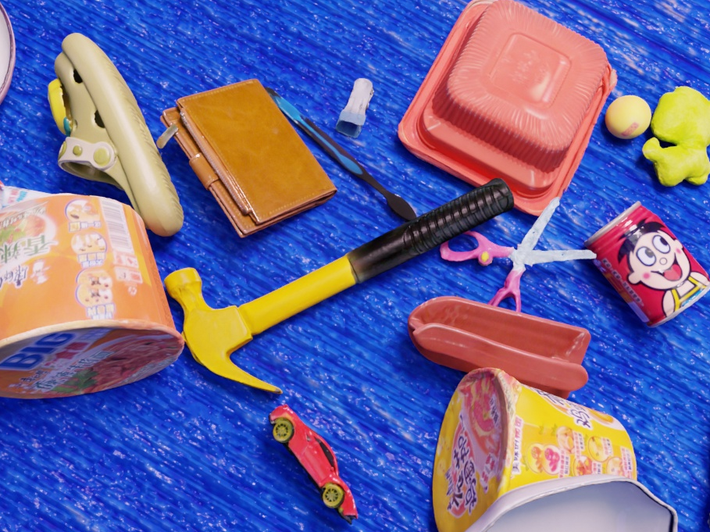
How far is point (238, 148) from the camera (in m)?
0.598
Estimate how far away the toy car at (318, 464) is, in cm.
56.3
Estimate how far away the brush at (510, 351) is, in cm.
58.3
